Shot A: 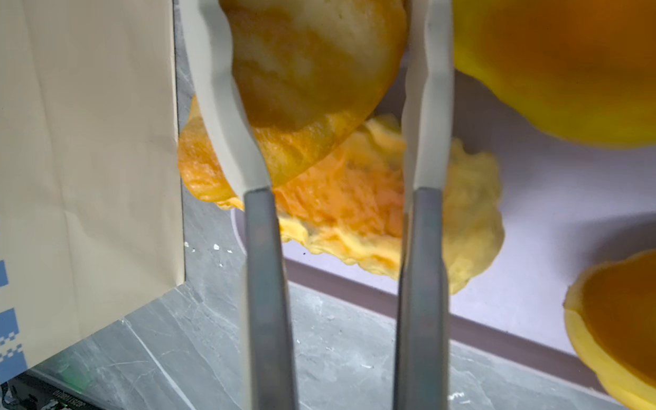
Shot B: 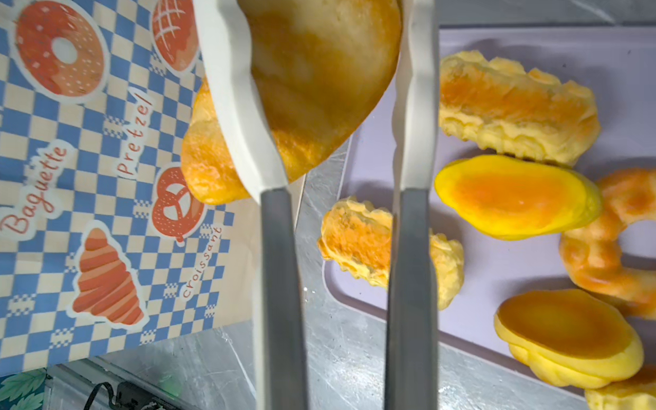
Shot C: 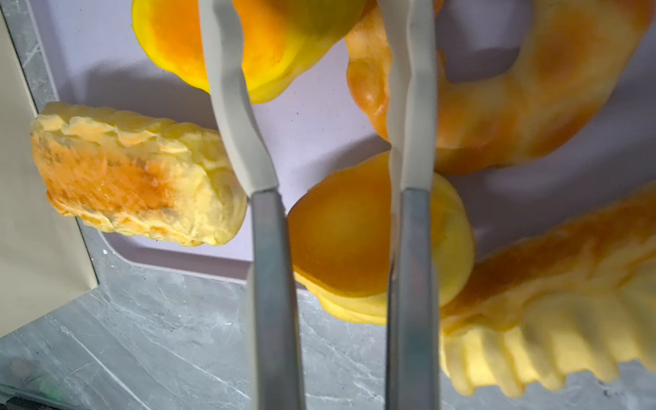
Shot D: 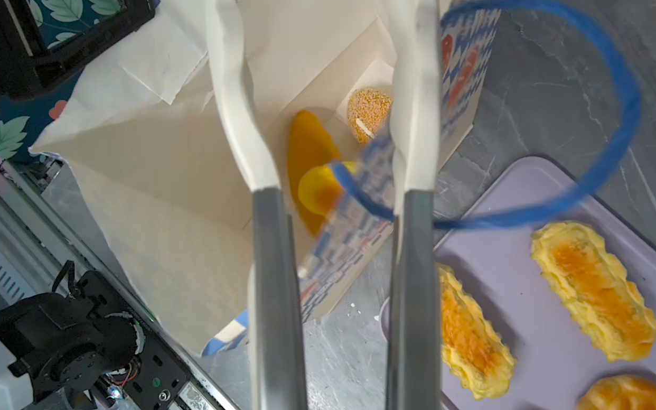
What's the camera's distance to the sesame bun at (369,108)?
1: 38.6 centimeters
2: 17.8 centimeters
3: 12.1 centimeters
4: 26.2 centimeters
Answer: 1
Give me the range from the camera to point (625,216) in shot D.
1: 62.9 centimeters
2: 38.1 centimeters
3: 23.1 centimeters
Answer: 2
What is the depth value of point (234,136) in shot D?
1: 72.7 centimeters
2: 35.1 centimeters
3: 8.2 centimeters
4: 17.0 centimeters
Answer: 3
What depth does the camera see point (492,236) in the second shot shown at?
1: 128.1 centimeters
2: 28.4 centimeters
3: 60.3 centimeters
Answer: 2
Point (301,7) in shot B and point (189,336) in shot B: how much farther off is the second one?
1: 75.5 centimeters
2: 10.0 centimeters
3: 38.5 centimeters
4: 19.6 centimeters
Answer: 3
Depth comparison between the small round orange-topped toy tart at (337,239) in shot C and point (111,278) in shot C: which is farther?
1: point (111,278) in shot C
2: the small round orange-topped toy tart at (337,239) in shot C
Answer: 1
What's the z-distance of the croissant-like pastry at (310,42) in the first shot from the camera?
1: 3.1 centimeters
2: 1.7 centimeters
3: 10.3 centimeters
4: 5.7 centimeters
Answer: 3
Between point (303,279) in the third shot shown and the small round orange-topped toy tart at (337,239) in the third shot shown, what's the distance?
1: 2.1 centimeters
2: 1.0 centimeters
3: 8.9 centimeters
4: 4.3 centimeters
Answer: 1
